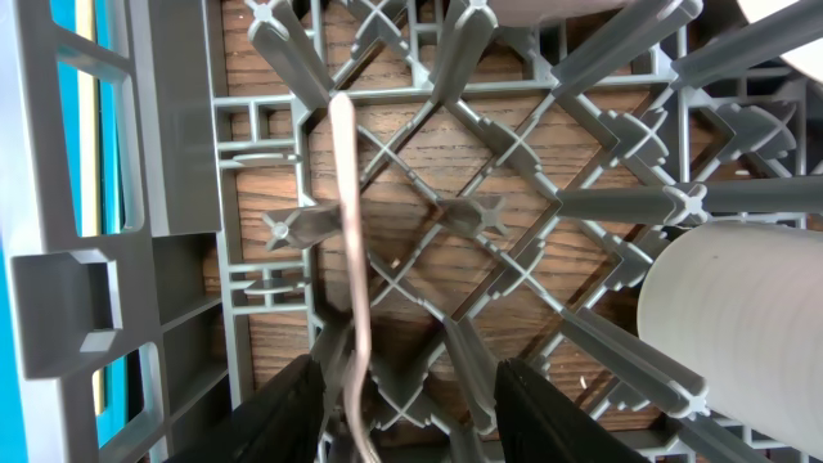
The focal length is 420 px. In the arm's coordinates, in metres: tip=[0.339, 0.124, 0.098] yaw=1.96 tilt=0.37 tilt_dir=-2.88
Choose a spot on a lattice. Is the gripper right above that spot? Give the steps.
Lattice: at (565, 205)
Spot straight below the gripper: (397, 292)
Offset right in the image ≈ 0.067 m
Offset up in the image ≈ 0.040 m
Image right, in the arm's axes = (cos(yaw), sin(yaw)) = (cos(1.96), sin(1.96)) = (-0.379, 0.925)
Image up, in the arm's axes = (-sin(yaw), cos(yaw)) = (-0.925, -0.379)
Move = offset right × image right + offset up × image up = 0.067 × (-0.379, 0.925) + 0.040 × (-0.925, -0.379) = (-0.062, 0.047) m
Goal = tip + move = (0.339, 0.124) + (-0.062, 0.047) = (0.277, 0.171) m
Length of the move = √((-0.062)² + 0.047²) = 0.078 m
Lined up (within 0.02 m)? 0.078 ≥ 0.02, so no
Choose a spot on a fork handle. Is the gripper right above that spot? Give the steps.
Fork handle: at (347, 193)
Spot straight below the gripper: (397, 292)
Offset right in the image ≈ -0.020 m
Offset up in the image ≈ 0.045 m
Image right, in the arm's axes = (cos(yaw), sin(yaw)) = (cos(1.96), sin(1.96)) = (-0.379, 0.925)
Image up, in the arm's axes = (-sin(yaw), cos(yaw)) = (-0.925, -0.379)
Move = offset right × image right + offset up × image up = -0.020 × (-0.379, 0.925) + 0.045 × (-0.925, -0.379) = (-0.034, -0.036) m
Goal = tip + move = (0.339, 0.124) + (-0.034, -0.036) = (0.305, 0.088) m
Length of the move = √((-0.034)² + (-0.036)²) = 0.050 m
Lined up (within 0.02 m)? 0.050 ≥ 0.02, so no
